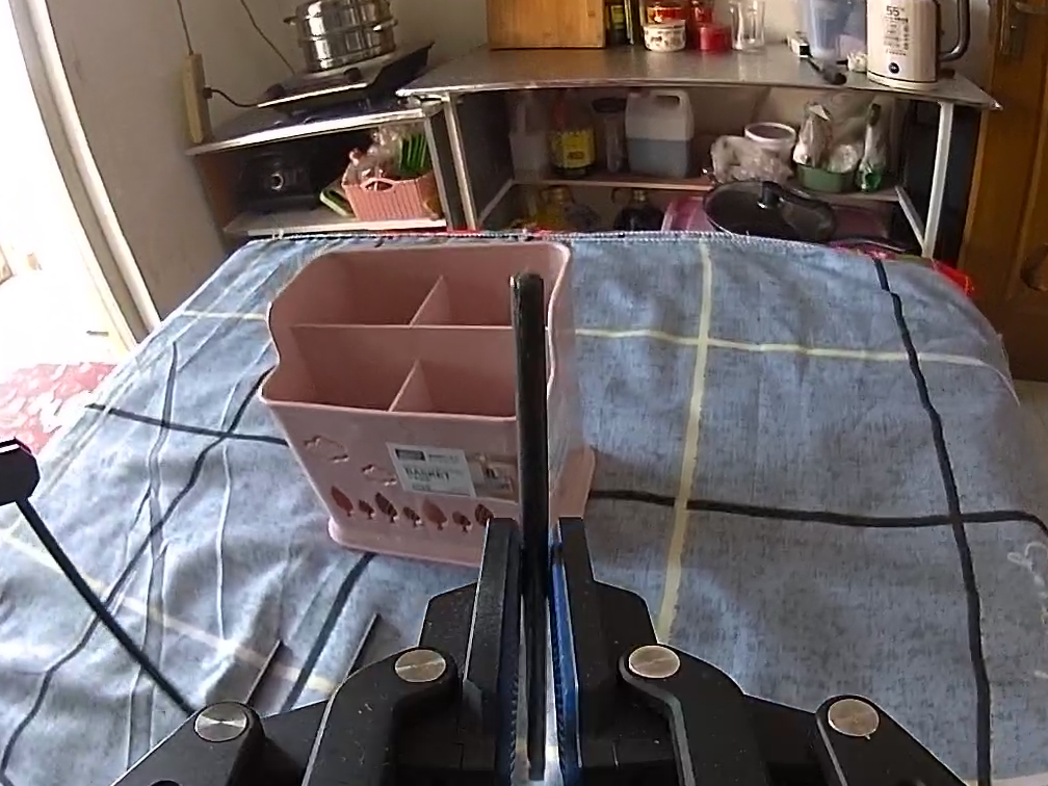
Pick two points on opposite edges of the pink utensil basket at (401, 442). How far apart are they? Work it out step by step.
Real span ≈ 17.1 cm
Opposite edges: (416, 245), (435, 561)
Apparent span = √((435 − 416)² + (561 − 245)²) = 317 px
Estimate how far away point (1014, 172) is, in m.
1.013
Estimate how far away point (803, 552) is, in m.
0.305
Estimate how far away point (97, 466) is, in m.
0.438
